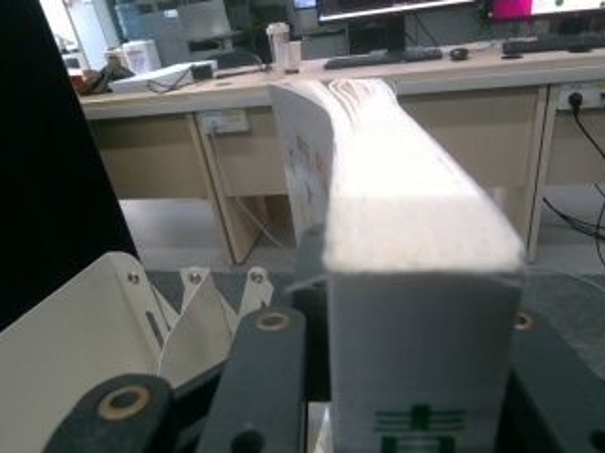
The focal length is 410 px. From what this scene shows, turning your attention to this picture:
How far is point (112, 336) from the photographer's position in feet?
1.004

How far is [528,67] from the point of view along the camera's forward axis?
1176 mm

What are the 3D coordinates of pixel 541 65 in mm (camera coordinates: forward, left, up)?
(1167, -713, 482)

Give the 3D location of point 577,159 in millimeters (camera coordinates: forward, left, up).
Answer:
(1270, -899, 220)

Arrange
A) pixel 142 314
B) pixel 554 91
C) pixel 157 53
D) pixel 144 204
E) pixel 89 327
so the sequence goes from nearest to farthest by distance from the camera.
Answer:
pixel 89 327 < pixel 142 314 < pixel 554 91 < pixel 144 204 < pixel 157 53

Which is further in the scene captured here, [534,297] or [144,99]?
[144,99]

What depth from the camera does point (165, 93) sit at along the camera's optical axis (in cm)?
150.9

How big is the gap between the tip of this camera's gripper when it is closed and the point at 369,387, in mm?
59

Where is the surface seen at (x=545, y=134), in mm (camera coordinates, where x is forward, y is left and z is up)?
(1253, -778, 294)

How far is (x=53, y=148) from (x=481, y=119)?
1.352 metres

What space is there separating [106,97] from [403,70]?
3.659ft

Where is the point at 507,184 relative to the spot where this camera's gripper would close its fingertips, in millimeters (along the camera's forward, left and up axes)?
(1270, -699, 156)

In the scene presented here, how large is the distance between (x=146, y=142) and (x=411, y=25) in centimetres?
118.7

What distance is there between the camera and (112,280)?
0.305 metres

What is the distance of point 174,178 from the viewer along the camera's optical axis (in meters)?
1.656

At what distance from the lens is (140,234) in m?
2.184

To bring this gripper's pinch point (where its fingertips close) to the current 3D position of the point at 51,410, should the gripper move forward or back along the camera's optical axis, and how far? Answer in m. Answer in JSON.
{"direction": "forward", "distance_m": 0.151}

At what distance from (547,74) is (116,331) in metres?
1.314

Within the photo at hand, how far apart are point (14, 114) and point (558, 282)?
1.829 metres

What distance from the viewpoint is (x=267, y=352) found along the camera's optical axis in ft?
0.215

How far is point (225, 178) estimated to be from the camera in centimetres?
161.6

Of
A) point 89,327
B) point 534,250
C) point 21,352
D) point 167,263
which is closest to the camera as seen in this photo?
point 21,352

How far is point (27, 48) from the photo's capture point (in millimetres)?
1206

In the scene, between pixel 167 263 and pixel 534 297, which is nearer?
pixel 534 297

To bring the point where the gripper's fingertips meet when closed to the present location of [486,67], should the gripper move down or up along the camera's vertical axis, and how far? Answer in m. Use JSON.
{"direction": "up", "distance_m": 0.494}

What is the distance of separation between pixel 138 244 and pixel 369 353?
7.244ft

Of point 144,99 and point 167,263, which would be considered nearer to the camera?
point 144,99
